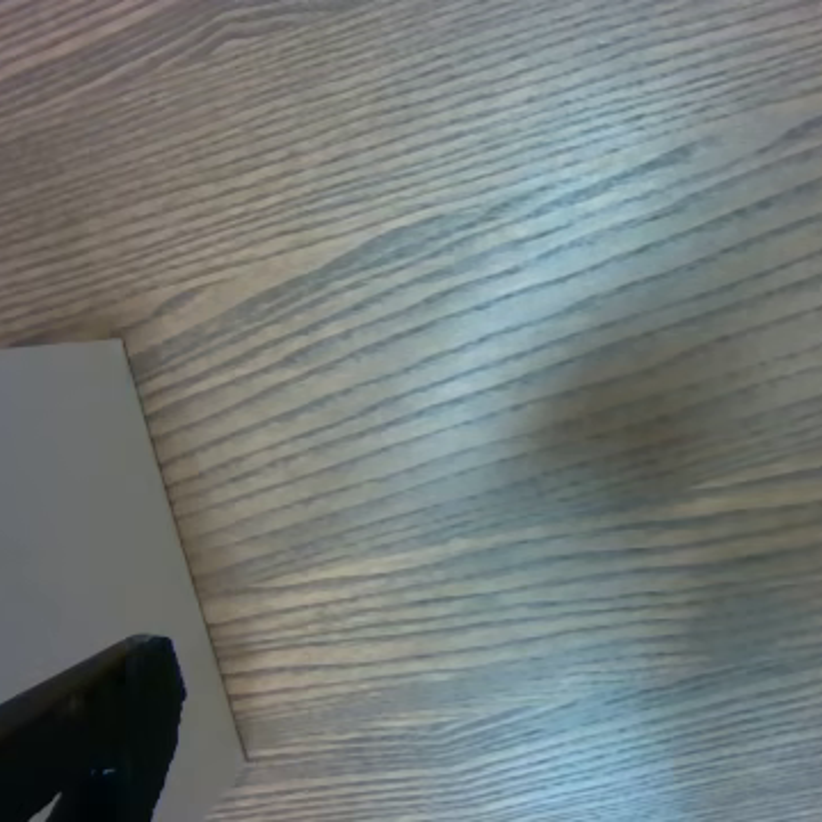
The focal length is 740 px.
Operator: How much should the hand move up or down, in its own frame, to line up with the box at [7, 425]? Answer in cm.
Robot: Down 2.7 centimeters.
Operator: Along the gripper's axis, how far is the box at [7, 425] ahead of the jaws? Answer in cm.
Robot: Approximately 13.0 centimeters.
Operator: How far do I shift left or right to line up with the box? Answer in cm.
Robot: Left 15.8 centimeters.
